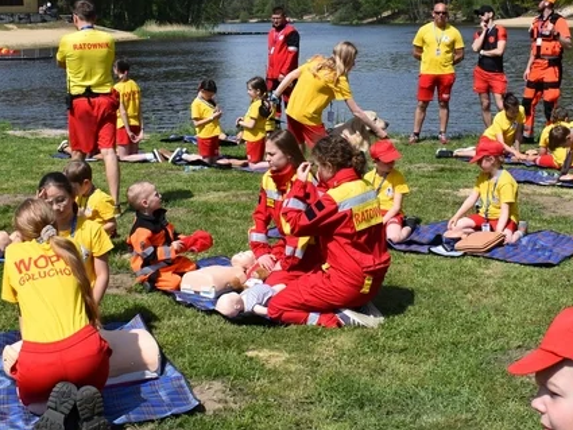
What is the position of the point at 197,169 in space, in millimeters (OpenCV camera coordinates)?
(-1216, -639, 12084)

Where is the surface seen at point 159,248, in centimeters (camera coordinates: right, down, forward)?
(-98, 26, 689)

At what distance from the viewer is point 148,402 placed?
479cm

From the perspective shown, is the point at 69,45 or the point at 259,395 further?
the point at 69,45

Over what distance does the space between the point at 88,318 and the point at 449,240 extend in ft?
13.2

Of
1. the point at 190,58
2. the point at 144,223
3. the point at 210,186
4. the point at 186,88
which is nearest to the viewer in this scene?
the point at 144,223

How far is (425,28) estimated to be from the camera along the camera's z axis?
13071 millimetres

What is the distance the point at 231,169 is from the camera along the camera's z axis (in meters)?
12.1

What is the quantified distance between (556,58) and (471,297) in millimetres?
7353

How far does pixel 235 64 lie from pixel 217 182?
38085mm

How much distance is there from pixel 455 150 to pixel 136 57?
4756 cm

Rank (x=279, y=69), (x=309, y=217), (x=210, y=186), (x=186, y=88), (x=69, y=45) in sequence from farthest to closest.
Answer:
(x=186, y=88)
(x=279, y=69)
(x=210, y=186)
(x=69, y=45)
(x=309, y=217)

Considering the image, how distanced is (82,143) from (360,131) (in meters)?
3.39

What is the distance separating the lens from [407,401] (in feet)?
15.5

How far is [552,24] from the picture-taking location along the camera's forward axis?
12.5m

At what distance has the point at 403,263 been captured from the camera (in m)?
7.37

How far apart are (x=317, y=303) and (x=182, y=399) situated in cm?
139

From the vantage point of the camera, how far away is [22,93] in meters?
32.4

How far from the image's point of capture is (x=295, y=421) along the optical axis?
4.56 metres

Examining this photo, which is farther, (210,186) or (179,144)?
(179,144)

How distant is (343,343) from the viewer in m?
5.61

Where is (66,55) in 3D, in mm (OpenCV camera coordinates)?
(-2233, -1632, 9012)

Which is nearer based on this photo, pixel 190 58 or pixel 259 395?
pixel 259 395
